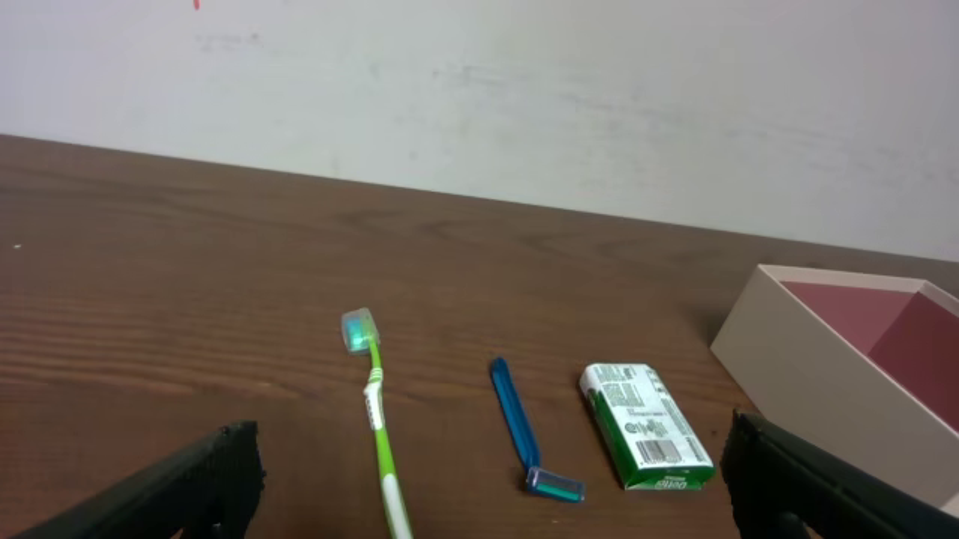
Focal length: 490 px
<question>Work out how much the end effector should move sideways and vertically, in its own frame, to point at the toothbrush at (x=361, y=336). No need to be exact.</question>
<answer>left 86 mm, down 121 mm</answer>
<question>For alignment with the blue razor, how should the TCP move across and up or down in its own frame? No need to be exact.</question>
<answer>right 38 mm, down 156 mm</answer>
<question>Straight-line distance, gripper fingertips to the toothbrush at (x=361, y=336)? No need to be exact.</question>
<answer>264 mm</answer>
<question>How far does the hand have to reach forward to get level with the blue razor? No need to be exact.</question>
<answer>121 mm</answer>
